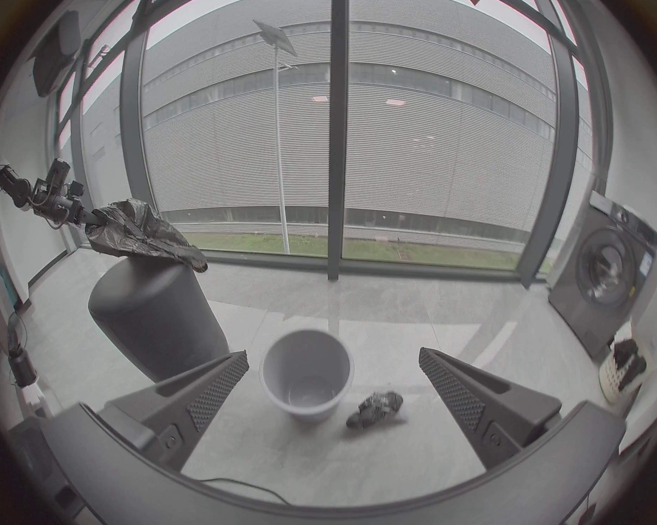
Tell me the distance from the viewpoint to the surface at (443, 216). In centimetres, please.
58.7 centimetres
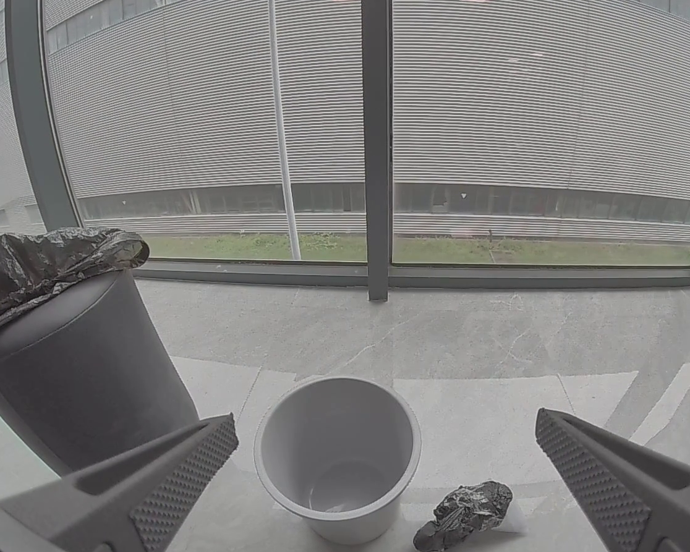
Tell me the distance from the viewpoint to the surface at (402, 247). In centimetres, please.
71.2 centimetres
